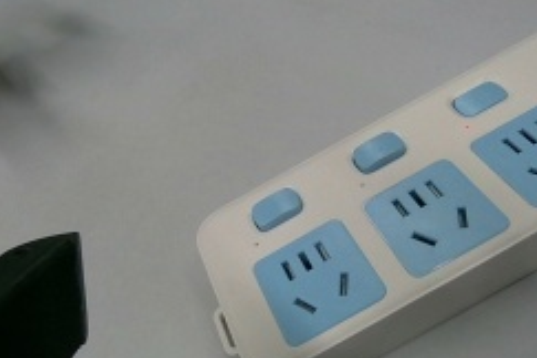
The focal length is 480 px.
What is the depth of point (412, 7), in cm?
25.9
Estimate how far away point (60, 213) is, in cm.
26.5
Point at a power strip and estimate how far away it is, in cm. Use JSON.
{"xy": [524, 158], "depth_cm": 15.2}
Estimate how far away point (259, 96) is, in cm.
26.1
